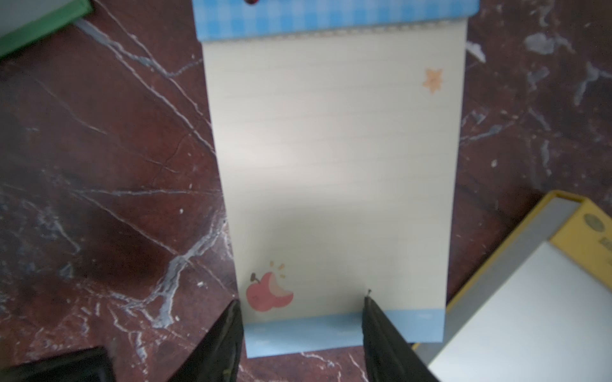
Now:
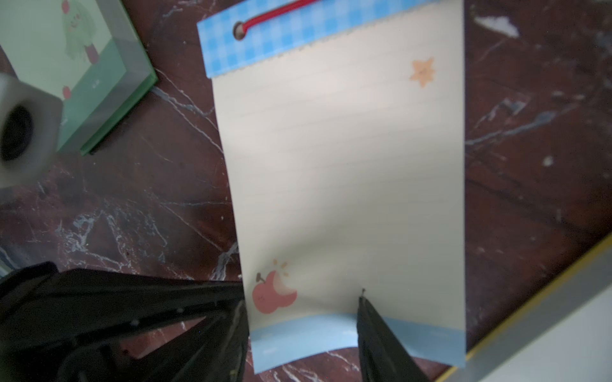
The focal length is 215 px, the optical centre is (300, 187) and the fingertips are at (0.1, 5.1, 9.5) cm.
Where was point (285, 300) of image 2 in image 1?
[281, 301]
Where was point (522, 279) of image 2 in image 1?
[470, 257]
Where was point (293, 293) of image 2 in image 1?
[289, 295]
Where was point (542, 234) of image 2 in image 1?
[485, 221]
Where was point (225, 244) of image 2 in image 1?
[183, 245]
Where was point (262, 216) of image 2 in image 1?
[256, 215]
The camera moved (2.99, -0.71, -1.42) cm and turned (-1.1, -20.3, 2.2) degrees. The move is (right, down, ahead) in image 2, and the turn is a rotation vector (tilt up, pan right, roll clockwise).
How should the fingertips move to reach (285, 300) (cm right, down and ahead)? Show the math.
In image 1: (281, 301)
Lens distortion: small
With the camera's turn undone = (281, 301) rotated by (1.1, 20.3, -2.2) degrees = (363, 299)
Disparity in x = 363 - 285 = 78 px
Pixels from centre = 363 - 300 = 63 px
Depth = (focal length * move right - pixels from centre * move ahead) / disparity = (215 * 2.99 - 63 * (-1.42)) / 78 = (642.85 - (-89.46)) / 78 = 732.31 / 78 = 9.4 cm
Right of the camera ≈ -0.6 cm
Down from the camera ≈ 4.6 cm
Offset = (right, down, depth) - fingertips = (-0.6, 4.6, 9.4) - (0.1, 5.1, 9.5) = (-0.7, -0.5, -0.1) cm
Is that point where the fingertips would close? yes
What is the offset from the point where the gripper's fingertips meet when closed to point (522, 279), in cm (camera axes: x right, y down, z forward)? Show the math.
In image 1: (470, 257)
Lens distortion: small
With the camera's turn undone = (470, 257) rotated by (1.1, 20.3, -2.2) degrees = (655, 275)
Disparity in x = 655 - 522 = 133 px
Pixels from centre = 655 - 300 = 355 px
Depth = (focal length * move right - pixels from centre * move ahead) / disparity = (215 * 2.99 - 355 * (-1.42)) / 133 = (642.85 - (-504.1)) / 133 = 1146.95 / 133 = 8.6 cm
Right of the camera ≈ 8.9 cm
Down from the camera ≈ 3.4 cm
Offset = (right, down, depth) - fingertips = (8.9, 3.4, 8.6) - (0.1, 5.1, 9.5) = (8.8, -1.7, -0.9) cm
Is that point where the fingertips would close? no
